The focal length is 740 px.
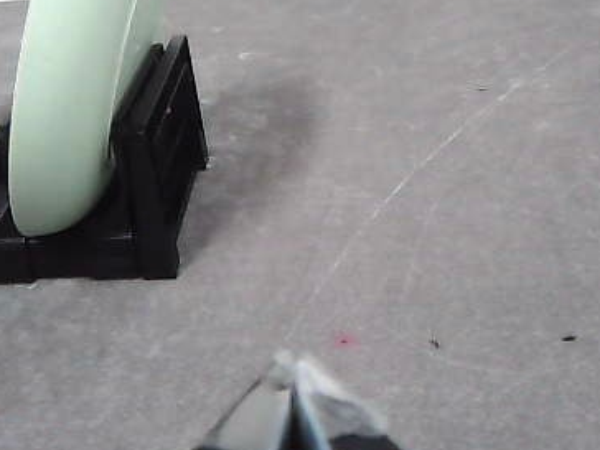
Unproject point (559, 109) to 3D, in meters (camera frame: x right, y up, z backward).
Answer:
(0.161, 0.072, -0.464)

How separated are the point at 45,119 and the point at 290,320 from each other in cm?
12.9

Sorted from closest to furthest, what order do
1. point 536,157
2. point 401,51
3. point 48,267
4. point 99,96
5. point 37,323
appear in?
point 99,96, point 37,323, point 48,267, point 536,157, point 401,51

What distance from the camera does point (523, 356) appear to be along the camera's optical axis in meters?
0.291

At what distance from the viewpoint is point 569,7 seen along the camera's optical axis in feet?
2.008

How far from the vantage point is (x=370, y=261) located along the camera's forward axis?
1.151ft

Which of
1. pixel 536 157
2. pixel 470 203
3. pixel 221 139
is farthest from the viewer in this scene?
pixel 221 139

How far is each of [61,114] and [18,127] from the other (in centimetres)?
1.6

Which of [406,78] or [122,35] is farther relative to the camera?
[406,78]

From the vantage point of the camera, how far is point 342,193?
0.403m

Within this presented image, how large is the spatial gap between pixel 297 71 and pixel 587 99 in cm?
20.2

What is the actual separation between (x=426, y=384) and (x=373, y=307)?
0.050 meters

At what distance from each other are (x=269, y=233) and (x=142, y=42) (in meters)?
0.111

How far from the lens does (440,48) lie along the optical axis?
1.852 ft

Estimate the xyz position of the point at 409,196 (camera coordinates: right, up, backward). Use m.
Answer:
(0.058, 0.015, -0.395)

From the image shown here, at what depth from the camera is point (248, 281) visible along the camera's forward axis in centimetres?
34.6

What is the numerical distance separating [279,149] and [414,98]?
107 mm

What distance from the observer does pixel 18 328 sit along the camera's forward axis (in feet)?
1.082

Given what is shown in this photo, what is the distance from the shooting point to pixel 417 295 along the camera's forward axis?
327 millimetres

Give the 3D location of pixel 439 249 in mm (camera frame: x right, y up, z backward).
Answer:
(66, -12, -354)

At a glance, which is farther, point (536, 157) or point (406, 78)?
point (406, 78)

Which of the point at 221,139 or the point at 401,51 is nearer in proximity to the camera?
the point at 221,139

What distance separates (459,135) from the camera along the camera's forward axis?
44.6 cm
